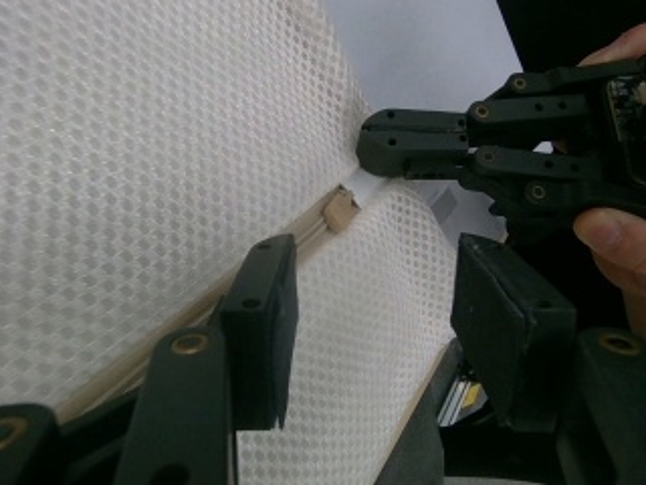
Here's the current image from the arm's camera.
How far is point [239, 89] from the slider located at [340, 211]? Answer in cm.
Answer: 5.3 cm or so.
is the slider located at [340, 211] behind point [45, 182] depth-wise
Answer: yes
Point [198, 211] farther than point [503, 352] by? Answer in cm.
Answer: Roughly 5.1 cm farther from the camera.
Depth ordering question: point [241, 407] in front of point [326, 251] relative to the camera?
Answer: yes
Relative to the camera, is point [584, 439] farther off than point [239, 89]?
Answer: no
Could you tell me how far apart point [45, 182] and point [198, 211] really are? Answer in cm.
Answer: 3.8 cm or so.
